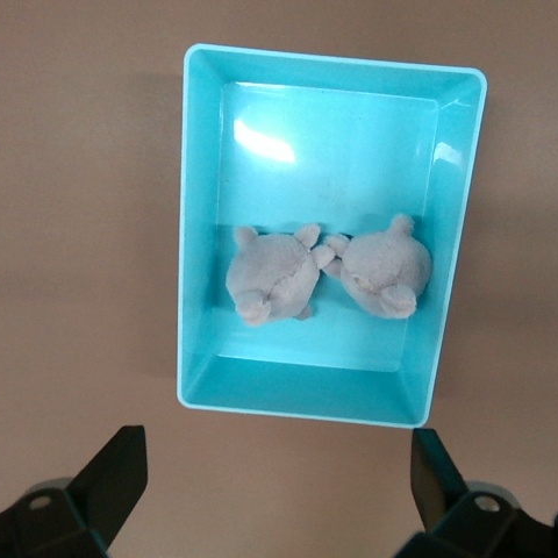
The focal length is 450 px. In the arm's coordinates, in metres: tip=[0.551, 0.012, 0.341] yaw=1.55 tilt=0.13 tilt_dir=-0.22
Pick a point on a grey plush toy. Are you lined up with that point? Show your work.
Grey plush toy: at (385, 267)
Where the gripper would land: (304, 283)
Gap right in the image ~ 0.078 m
Gap up in the image ~ 0.018 m
Image right, in the arm's axes = (cos(yaw), sin(yaw)) = (cos(1.55), sin(1.55)) = (0.021, 1.000)
Image up, in the arm's axes = (-sin(yaw), cos(yaw)) = (-1.000, 0.021)
Move = gap right * image right + gap up * image up = 0.078 * (0.021, 1.000) + 0.018 * (-1.000, 0.021) = (-0.016, 0.078) m
Target = tip + move = (0.551, 0.012) + (-0.016, 0.078) = (0.535, 0.090) m
Length of the move = sqrt((-0.016)**2 + 0.078**2) = 0.080 m
Lined up (within 0.02 m)? 0.080 >= 0.02, so no
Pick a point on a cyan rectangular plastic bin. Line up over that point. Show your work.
Cyan rectangular plastic bin: at (343, 144)
Where the gripper would land: (304, 283)
Gap right in the image ~ 0.042 m
Gap up in the image ~ 0.136 m
Image right, in the arm's axes = (cos(yaw), sin(yaw)) = (cos(1.55), sin(1.55)) = (0.021, 1.000)
Image up, in the arm's axes = (-sin(yaw), cos(yaw)) = (-1.000, 0.021)
Move = gap right * image right + gap up * image up = 0.042 * (0.021, 1.000) + 0.136 * (-1.000, 0.021) = (-0.135, 0.045) m
Target = tip + move = (0.551, 0.012) + (-0.135, 0.045) = (0.416, 0.057) m
Length of the move = sqrt((-0.135)**2 + 0.045**2) = 0.142 m
Lined up already (within 0.02 m)? 0.142 >= 0.02, so no
